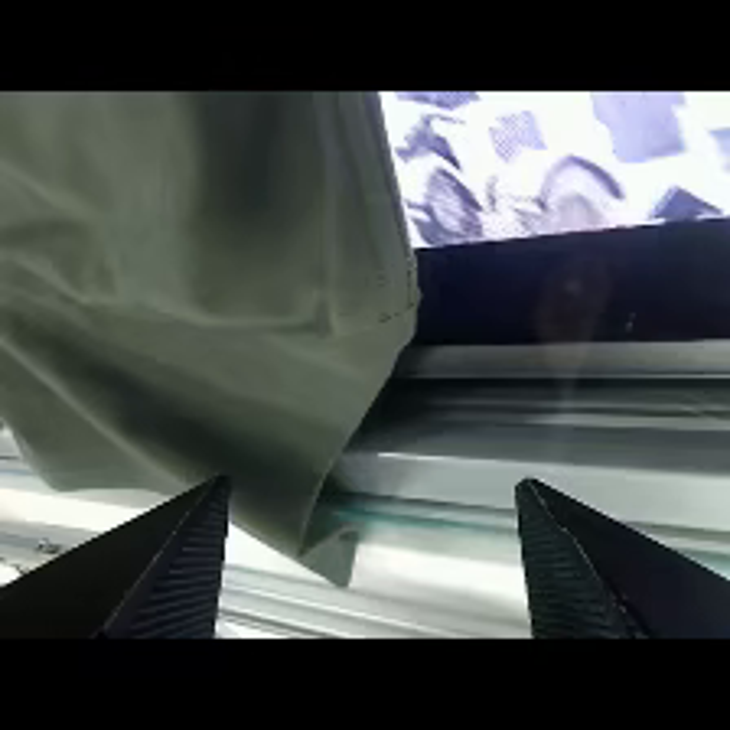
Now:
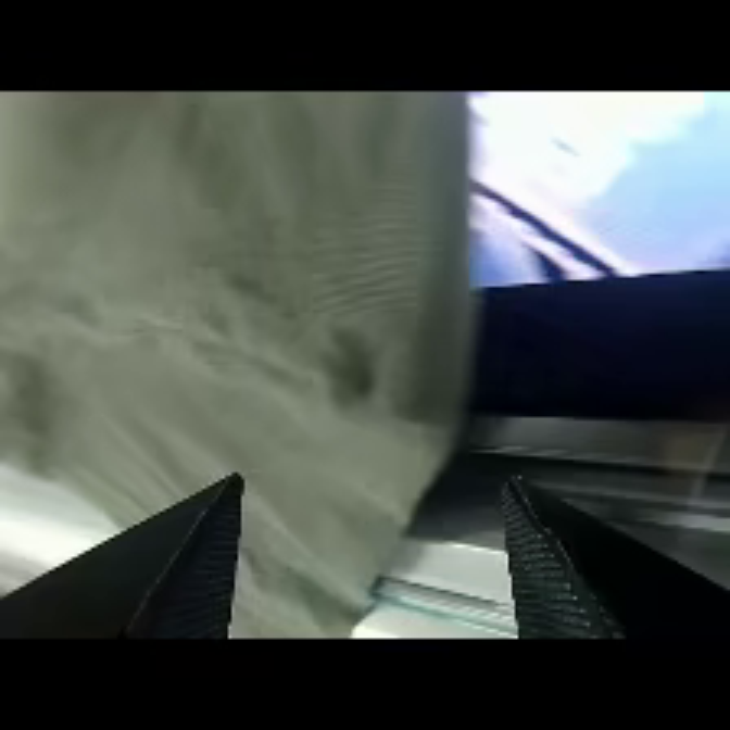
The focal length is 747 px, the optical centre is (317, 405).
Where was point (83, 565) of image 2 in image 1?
on the gripper
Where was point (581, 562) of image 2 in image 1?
on the gripper
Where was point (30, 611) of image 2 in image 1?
on the gripper
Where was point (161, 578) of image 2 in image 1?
on the gripper
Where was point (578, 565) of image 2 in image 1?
on the gripper
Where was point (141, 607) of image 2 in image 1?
on the gripper
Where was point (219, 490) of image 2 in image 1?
on the gripper
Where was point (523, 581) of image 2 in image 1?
on the gripper
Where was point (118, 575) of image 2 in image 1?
on the gripper
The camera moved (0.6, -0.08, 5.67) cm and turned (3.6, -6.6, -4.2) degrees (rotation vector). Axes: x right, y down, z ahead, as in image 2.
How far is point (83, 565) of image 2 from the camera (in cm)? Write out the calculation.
In image 1: it moves with the camera, so can't triangulate
Depth ≈ 11.7 cm
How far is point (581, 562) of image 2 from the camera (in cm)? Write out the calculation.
In image 1: it moves with the camera, so can't triangulate
Depth ≈ 12.1 cm
